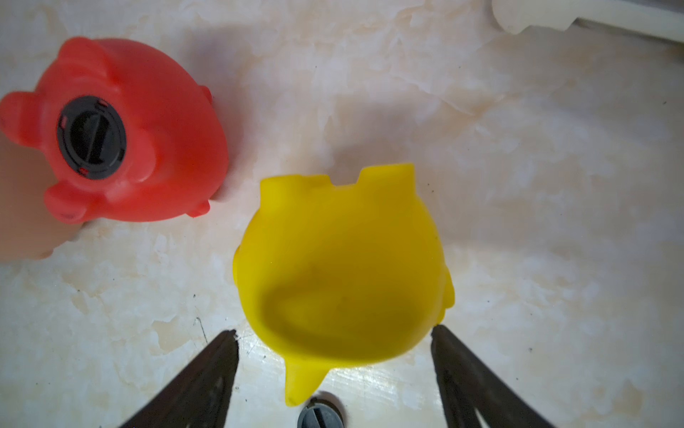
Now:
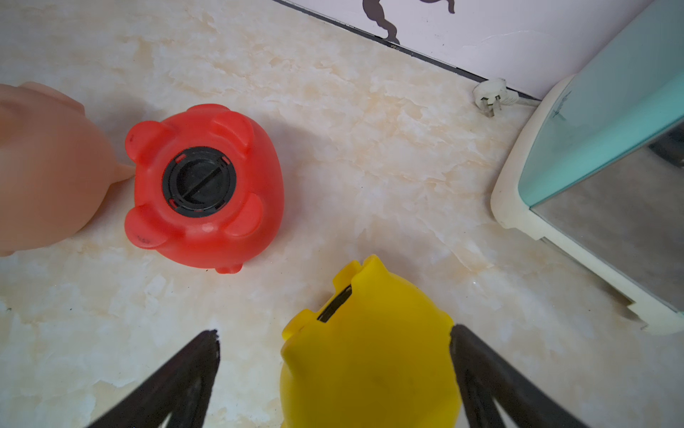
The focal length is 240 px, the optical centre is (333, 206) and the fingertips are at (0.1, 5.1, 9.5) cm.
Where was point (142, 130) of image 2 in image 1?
[9, 108]
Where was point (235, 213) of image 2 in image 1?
[133, 159]
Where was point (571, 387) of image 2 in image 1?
[623, 211]
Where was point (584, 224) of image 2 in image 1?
out of view
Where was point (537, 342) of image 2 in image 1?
[572, 171]
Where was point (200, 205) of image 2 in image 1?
[105, 163]
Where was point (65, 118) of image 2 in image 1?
out of view
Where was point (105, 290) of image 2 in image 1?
[128, 258]
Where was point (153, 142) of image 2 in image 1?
[24, 117]
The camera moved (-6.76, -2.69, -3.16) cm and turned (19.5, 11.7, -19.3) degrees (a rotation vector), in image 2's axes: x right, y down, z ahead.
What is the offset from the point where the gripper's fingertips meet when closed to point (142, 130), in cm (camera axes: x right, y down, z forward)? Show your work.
Match in image 1: (9, 108)
Lens distortion: small
Without the rotation = (9, 108) rotated by (-19.5, -11.7, 19.3) degrees = (-43, 56)
Parallax in x = -43 - 142 = -185 px
Pixels from centre = -43 - 333 = -376 px
Depth = (focal length · move right - pixels from centre · move ahead) / parallax = (240 · (-6.76) - (-376) · (-3.16)) / (-185) = (-1622.4 - 1188.16) / (-185) = -2810.56 / (-185) = 15.2 cm
Right of the camera ≈ -12.1 cm
Down from the camera ≈ -4.4 cm
Offset = (right, down, depth) - fingertips = (-12.1, -4.4, 15.2) - (0.1, 5.1, 9.5) = (-12.2, -9.5, 5.7) cm
Between the fingers? no
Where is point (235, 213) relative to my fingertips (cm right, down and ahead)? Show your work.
Match in image 1: (133, 159)
Lens distortion: small
Without the rotation = (133, 159) rotated by (-19.5, -11.7, 19.3) degrees = (69, 157)
Parallax in x = 69 - 235 = -166 px
Pixels from centre = 69 - 333 = -264 px
Depth = (focal length · move right - pixels from centre · move ahead) / parallax = (240 · (-6.76) - (-264) · (-3.16)) / (-166) = (-1622.4 - 834.24) / (-166) = -2456.64 / (-166) = 14.8 cm
Right of the camera = (x - centre x) · depth / focal length = (235 - 333) · 14.8 / 240 = -6.0 cm
Down from the camera = (y - centre y) · depth / focal length = (213 - 206) · 14.8 / 240 = 0.4 cm
Offset = (right, down, depth) - fingertips = (-6.0, 0.4, 14.8) - (0.1, 5.1, 9.5) = (-6.1, -4.7, 5.3) cm
Between the fingers? no
